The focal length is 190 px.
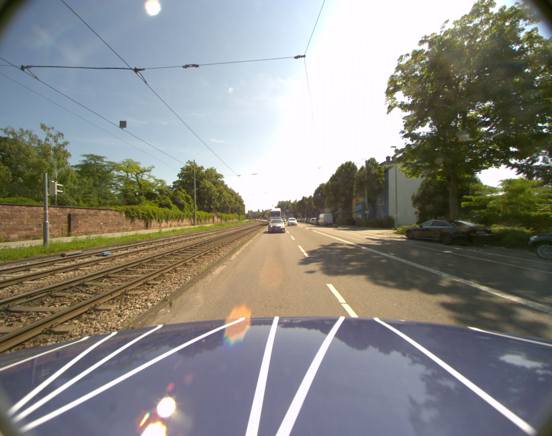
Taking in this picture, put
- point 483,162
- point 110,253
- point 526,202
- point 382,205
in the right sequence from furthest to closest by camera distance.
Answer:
1. point 382,205
2. point 526,202
3. point 483,162
4. point 110,253

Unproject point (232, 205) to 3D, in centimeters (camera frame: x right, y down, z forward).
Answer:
(-1742, -585, 7619)

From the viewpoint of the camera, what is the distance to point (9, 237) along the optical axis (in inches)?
412

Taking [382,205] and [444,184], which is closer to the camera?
[444,184]

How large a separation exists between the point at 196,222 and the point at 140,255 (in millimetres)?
26875

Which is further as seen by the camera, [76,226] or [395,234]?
[395,234]

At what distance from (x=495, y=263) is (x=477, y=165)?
10.7 meters

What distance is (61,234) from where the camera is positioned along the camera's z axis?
12909mm

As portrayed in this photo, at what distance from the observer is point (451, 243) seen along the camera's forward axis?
1084 cm

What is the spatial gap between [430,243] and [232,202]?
6654cm

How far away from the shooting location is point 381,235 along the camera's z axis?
59.5 ft

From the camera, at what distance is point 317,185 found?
64.3 meters

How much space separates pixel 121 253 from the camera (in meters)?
9.50

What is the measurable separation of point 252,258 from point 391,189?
30659 millimetres

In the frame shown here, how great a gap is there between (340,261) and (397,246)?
5.65 metres

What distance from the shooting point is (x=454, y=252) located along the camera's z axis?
9295 mm

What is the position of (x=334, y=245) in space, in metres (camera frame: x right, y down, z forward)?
(3.34, 1.44, 11.18)

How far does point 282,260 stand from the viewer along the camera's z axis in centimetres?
734

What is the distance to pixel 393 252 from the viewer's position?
28.5 feet

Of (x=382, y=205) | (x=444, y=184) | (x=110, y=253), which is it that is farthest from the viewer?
(x=382, y=205)

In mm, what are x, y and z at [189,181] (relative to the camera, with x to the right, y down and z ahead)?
(-24277, -10722, 53459)

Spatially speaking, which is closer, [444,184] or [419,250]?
[419,250]

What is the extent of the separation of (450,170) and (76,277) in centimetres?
2136
